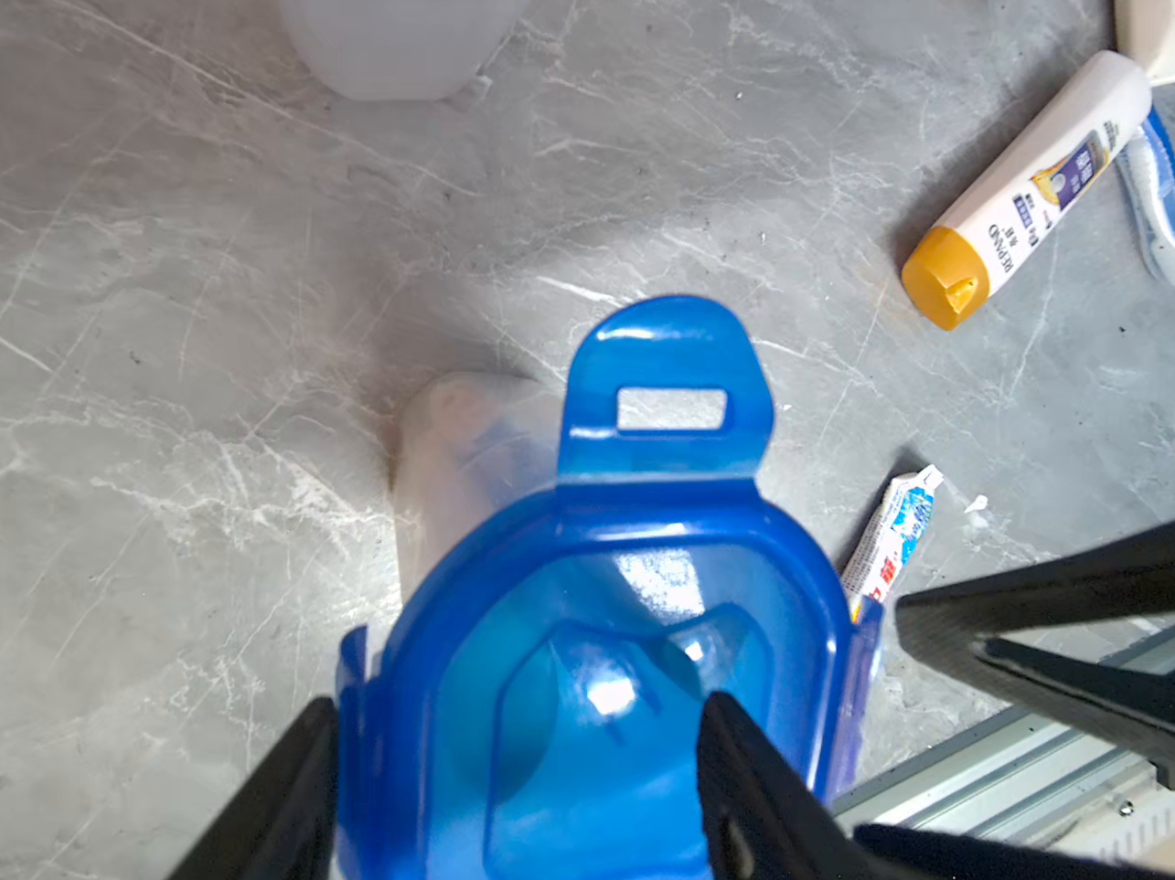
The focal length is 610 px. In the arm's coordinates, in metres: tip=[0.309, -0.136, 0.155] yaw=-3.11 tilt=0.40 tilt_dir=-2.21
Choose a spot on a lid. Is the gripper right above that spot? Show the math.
Lid: at (614, 563)
Spot straight below the gripper: (524, 728)
Error right in the picture ≈ 0.012 m
Error up in the picture ≈ 0.027 m
Picture right, in the arm's axes = (cos(yaw), sin(yaw)) = (cos(-3.11), sin(-3.11)) = (-1.000, -0.032)
Picture up, in the arm's axes = (-sin(yaw), cos(yaw)) = (0.032, -1.000)
Move = error right * picture right + error up * picture up = 0.012 * (-1.000, -0.032) + 0.027 * (0.032, -1.000) = (-0.011, -0.027) m
Goal = tip + move = (0.309, -0.136) + (-0.011, -0.027) = (0.298, -0.163) m
Distance to move = sqrt((-0.011)^2 + (-0.027)^2) = 0.029 m
Lined up (within 0.02 m)? 0.029 >= 0.02, so no
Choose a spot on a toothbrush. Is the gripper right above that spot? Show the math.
Toothbrush: at (1165, 220)
Spot straight below the gripper: (524, 728)
Error right in the picture ≈ 0.347 m
Error up in the picture ≈ 0.088 m
Picture right, in the arm's axes = (cos(yaw), sin(yaw)) = (cos(-3.11), sin(-3.11)) = (-1.000, -0.032)
Picture up, in the arm's axes = (-sin(yaw), cos(yaw)) = (0.032, -1.000)
Move = error right * picture right + error up * picture up = 0.347 * (-1.000, -0.032) + 0.088 * (0.032, -1.000) = (-0.344, -0.099) m
Goal = tip + move = (0.309, -0.136) + (-0.344, -0.099) = (-0.035, -0.235) m
Distance to move = sqrt((-0.344)^2 + (-0.099)^2) = 0.358 m
Lined up (within 0.02 m)? 0.358 >= 0.02, so no
